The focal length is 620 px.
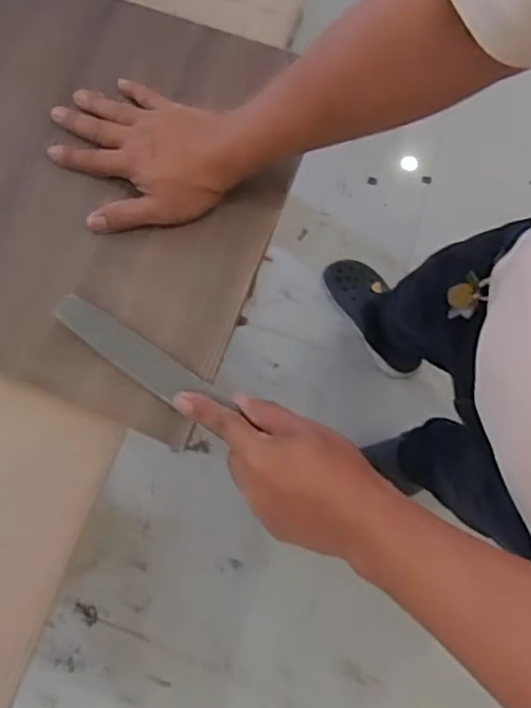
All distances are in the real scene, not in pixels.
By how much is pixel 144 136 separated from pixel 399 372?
898 mm

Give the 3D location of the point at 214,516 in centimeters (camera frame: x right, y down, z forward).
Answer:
(-9.9, 29.1, 124.7)

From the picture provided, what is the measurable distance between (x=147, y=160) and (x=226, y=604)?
3.081ft

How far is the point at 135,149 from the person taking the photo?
484mm

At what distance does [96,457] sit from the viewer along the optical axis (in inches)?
19.40

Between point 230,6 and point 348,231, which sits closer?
point 230,6

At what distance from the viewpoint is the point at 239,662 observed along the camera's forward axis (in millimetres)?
1191

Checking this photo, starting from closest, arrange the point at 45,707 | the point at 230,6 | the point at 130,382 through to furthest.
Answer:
the point at 130,382 → the point at 230,6 → the point at 45,707

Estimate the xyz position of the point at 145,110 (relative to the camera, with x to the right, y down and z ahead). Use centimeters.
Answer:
(-10.4, -21.0, 50.2)

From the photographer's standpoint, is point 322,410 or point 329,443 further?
point 322,410

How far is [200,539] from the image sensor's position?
124.1 centimetres

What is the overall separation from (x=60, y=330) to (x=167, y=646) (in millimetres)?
879

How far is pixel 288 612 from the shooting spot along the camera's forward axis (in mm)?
1208

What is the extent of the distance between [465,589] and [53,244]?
0.377 meters

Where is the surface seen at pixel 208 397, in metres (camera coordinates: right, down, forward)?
(-0.043, 0.029, 0.472)

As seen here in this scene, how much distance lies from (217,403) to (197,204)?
0.520 feet

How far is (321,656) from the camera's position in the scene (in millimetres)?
1187

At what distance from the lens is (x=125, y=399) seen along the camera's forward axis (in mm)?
482

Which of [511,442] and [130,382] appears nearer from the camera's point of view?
[511,442]

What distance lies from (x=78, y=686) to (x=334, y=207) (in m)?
0.997

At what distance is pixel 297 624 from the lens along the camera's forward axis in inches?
47.30

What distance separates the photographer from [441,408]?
1.269 metres

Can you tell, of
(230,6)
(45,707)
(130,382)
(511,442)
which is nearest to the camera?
(511,442)
